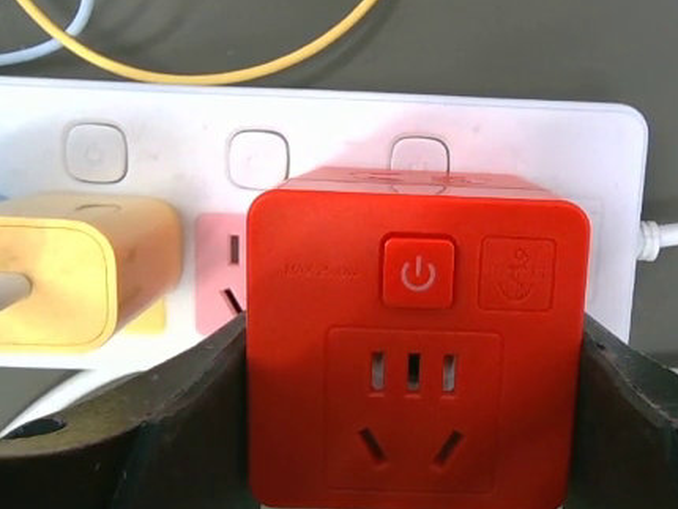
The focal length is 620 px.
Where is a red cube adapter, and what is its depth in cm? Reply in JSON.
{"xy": [417, 295], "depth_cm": 10.5}
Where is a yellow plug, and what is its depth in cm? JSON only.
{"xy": [98, 256], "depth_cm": 12.1}
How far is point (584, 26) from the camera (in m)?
0.185
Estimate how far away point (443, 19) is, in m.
0.184
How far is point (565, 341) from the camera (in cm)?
10.9
